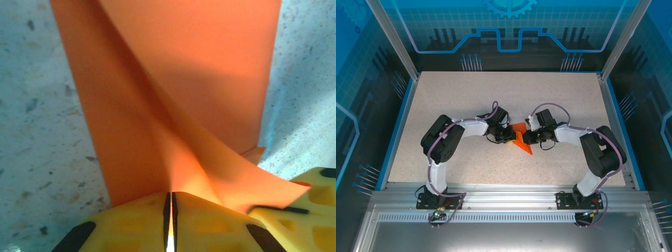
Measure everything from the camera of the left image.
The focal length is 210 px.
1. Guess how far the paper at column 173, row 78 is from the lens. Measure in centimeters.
7.1 centimeters
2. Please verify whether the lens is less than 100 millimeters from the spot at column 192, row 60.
yes
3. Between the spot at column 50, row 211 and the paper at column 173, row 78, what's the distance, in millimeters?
57 millimeters
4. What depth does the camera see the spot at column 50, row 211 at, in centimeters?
6.0 centimeters
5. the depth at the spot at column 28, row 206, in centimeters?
5.5 centimeters
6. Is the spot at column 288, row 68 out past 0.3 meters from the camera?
no
